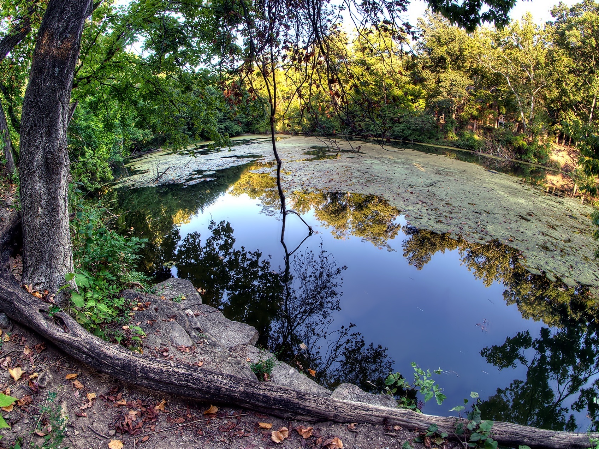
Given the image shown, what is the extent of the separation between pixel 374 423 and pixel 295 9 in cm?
331

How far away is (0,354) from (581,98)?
25169 mm

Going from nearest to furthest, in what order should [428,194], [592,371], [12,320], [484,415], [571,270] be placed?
[12,320], [484,415], [592,371], [571,270], [428,194]

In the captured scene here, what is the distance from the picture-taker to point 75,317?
2516mm

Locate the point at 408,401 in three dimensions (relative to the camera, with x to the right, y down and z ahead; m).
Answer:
(1.13, 1.83, 3.37)

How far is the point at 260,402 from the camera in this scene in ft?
7.11

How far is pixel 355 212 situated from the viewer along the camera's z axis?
29.9ft

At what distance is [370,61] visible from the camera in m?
19.4

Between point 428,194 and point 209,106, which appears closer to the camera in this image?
point 209,106

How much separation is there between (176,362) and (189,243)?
5.04 metres

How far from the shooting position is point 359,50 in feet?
8.61

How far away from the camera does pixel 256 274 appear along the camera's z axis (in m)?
6.23

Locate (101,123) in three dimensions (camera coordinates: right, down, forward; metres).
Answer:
(-7.03, -3.61, 11.59)

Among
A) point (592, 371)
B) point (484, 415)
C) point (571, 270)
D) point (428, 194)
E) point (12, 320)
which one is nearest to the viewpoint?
point (12, 320)

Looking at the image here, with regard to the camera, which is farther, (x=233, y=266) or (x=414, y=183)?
(x=414, y=183)

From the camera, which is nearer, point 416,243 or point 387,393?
point 387,393

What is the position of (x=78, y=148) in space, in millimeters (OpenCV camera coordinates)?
(-7507, -2573, 11080)

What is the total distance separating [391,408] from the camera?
7.22ft

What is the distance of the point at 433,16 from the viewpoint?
2262 cm

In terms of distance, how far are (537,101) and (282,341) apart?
24752 millimetres

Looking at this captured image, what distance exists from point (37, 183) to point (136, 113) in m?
5.71

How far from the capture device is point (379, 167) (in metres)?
14.3

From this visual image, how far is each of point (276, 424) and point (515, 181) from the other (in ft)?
46.3
